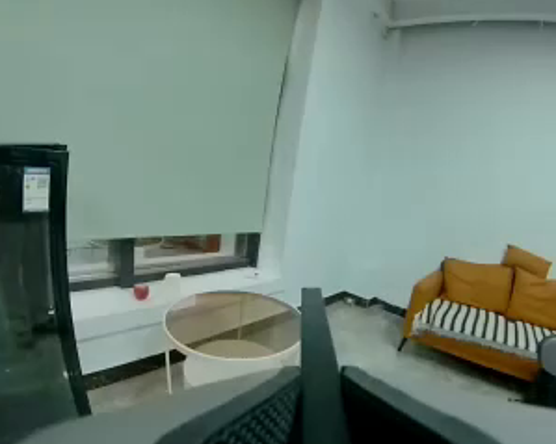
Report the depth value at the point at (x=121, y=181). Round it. Approximately 128 centimeters
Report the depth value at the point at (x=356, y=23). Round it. Approximately 198 centimeters
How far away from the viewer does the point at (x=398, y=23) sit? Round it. Approximately 217 centimeters
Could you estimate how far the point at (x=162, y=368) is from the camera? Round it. Approximately 137 centimeters
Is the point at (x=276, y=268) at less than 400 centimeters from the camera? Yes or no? Yes
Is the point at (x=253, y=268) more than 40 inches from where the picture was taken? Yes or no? Yes
